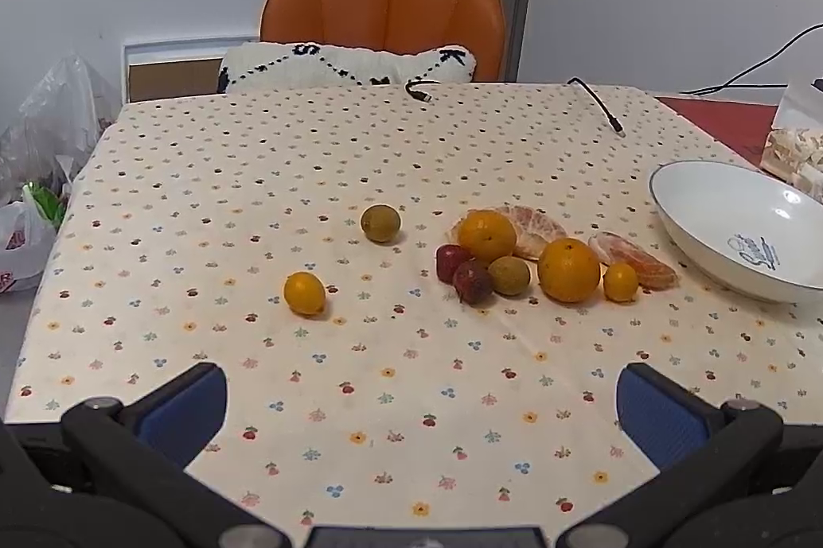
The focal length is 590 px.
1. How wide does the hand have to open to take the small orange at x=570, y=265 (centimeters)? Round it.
4 cm
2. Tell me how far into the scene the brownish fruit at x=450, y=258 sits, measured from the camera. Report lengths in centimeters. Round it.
38 cm
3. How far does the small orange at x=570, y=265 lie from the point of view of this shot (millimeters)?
371 mm
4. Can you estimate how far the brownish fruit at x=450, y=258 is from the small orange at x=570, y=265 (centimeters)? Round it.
8 cm
